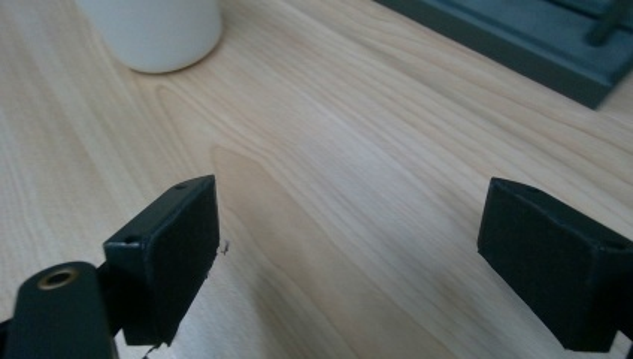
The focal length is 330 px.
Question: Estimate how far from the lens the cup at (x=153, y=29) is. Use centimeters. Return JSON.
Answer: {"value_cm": 16}

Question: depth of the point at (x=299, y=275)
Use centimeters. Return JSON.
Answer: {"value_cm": 12}

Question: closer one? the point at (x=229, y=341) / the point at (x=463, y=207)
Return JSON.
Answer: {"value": "point at (x=229, y=341)"}

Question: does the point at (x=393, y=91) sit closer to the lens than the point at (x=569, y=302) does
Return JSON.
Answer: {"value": false}

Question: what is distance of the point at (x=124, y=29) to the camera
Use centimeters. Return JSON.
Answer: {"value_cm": 16}

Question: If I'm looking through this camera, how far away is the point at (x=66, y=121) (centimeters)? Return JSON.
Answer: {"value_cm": 17}

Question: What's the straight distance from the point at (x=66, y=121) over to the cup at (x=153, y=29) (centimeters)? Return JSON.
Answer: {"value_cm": 7}

